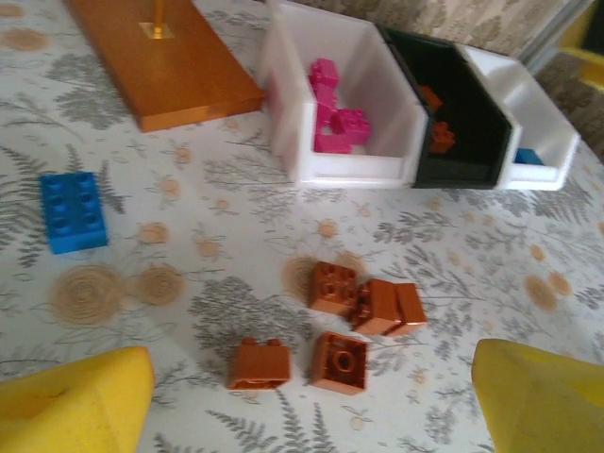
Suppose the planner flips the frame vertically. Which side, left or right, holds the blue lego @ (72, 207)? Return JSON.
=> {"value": "left"}
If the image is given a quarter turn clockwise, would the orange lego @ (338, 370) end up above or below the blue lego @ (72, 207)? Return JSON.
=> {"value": "below"}
